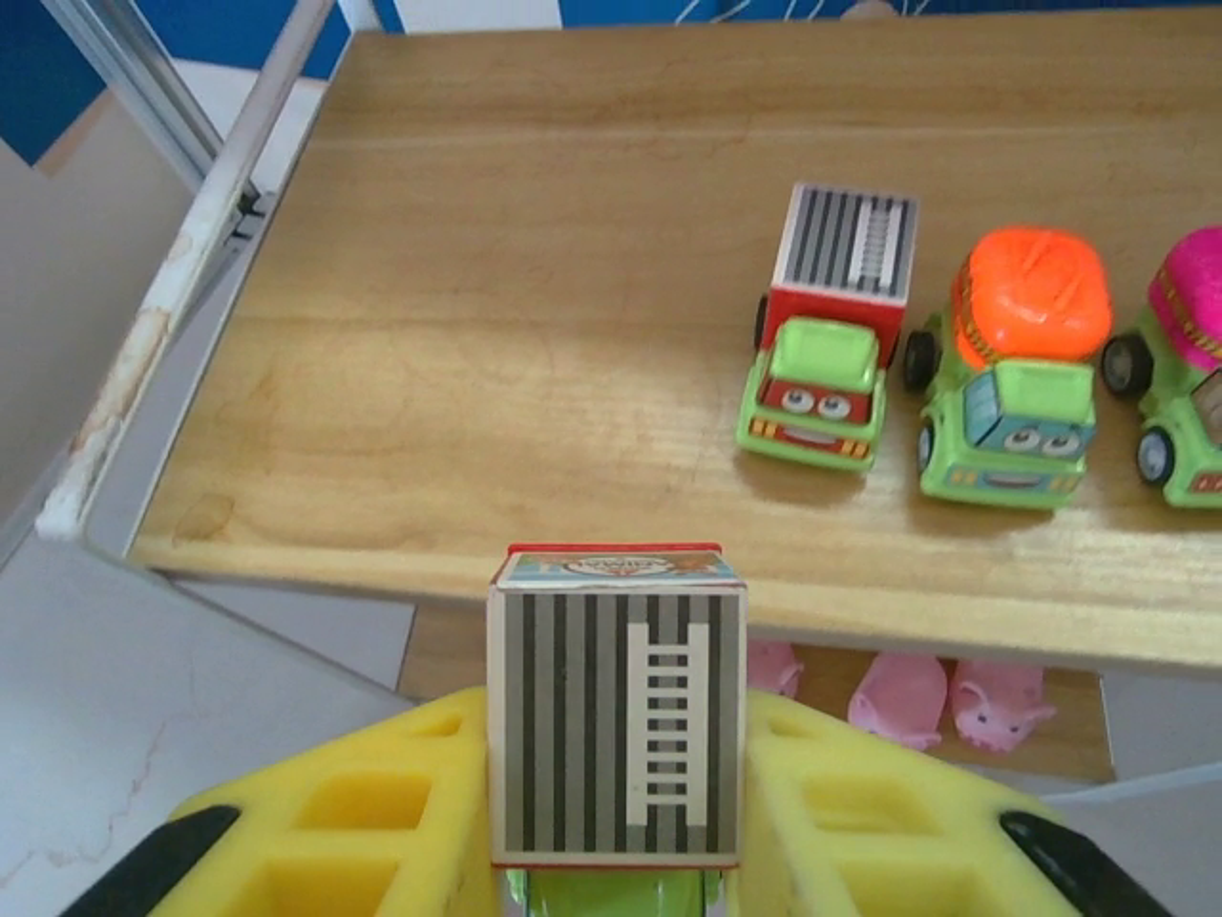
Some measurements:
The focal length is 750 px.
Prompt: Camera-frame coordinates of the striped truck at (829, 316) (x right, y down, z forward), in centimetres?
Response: (4.4, -2.8, 14.7)

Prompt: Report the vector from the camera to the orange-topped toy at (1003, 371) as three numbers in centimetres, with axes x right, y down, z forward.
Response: (7.3, -1.6, 13.8)

